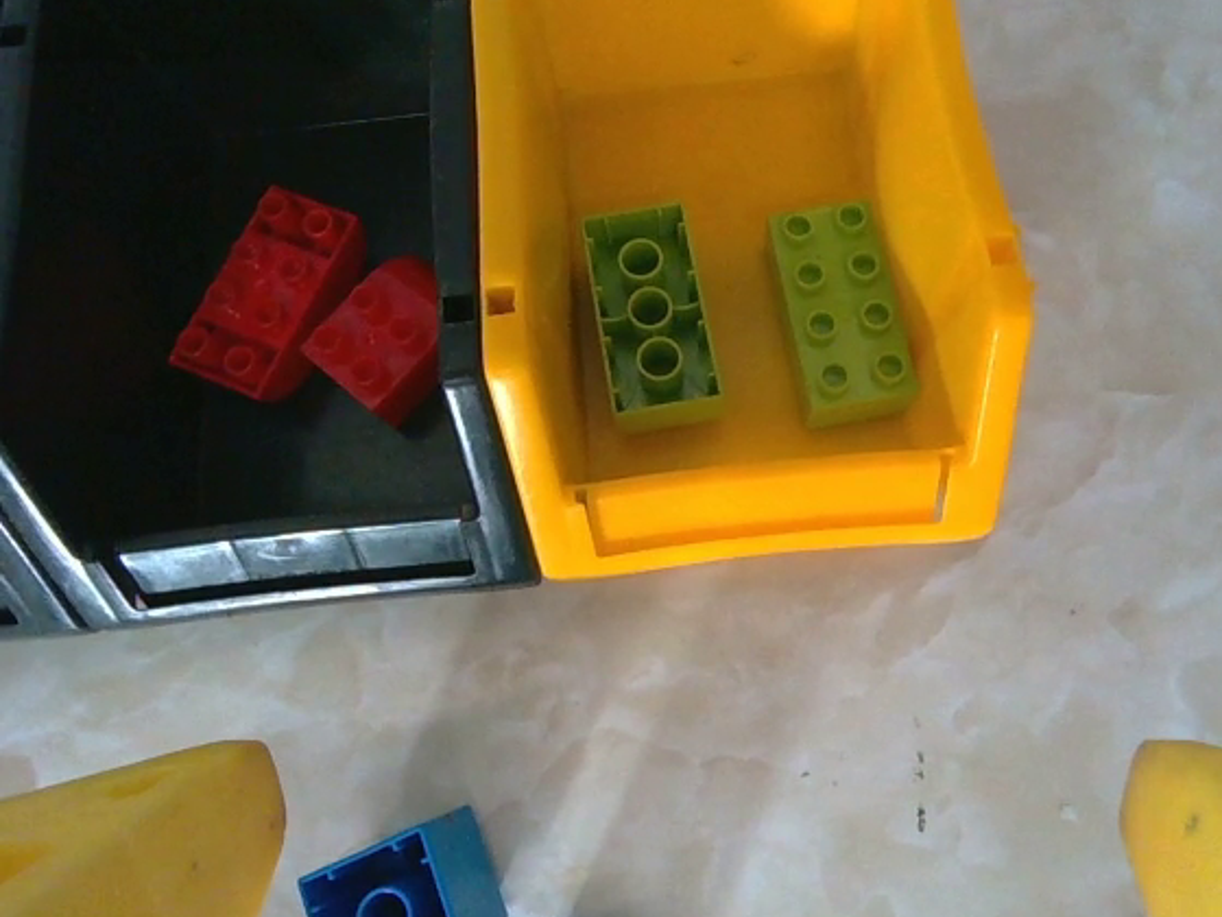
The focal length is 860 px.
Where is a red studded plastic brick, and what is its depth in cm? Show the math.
Position in the image: (293, 265)
Opposite edges: (227, 387), (322, 205)
Size in pixels = √((322 − 227)² + (387 − 205)²) = 205 px
True size ≈ 6.2 cm
Depth = focal length × true size / size in pixels = 860 × 6.2 / 205 = 26.0 cm
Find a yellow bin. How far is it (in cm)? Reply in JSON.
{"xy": [745, 75], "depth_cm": 29.1}
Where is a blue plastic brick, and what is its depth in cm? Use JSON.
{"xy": [404, 909], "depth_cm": 20.3}
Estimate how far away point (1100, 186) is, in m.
0.283
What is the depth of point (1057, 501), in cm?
25.7
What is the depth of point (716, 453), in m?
0.260
